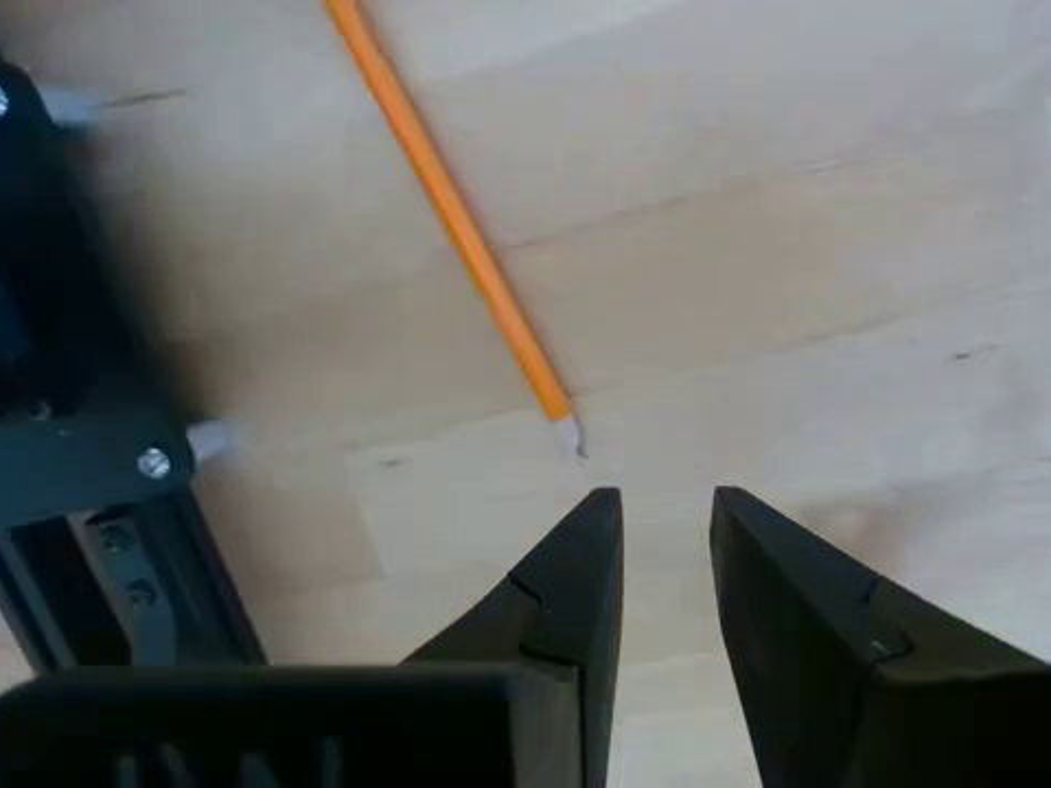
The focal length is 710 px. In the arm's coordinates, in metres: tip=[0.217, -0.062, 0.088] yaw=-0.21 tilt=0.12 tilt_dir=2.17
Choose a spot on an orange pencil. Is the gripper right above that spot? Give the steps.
Orange pencil: pixel (357, 31)
Where the gripper would land: (663, 375)
Error right in the picture ≈ -0.083 m
Error up in the picture ≈ 0.095 m
Picture right, in the arm's axes = (cos(yaw), sin(yaw)) = (cos(-0.21), sin(-0.21)) = (0.978, -0.208)
Picture up, in the arm's axes = (-sin(yaw), cos(yaw)) = (0.208, 0.978)
Move = error right · picture right + error up · picture up = -0.083 · (0.978, -0.208) + 0.095 · (0.208, 0.978) = (-0.061, 0.110) m
Target = tip + move = (0.217, -0.062) + (-0.061, 0.110) = (0.156, 0.048) m
Length of the move = √((-0.061)² + 0.110²) = 0.126 m
Lined up (within 0.02 m)? 0.126 ≥ 0.02, so no
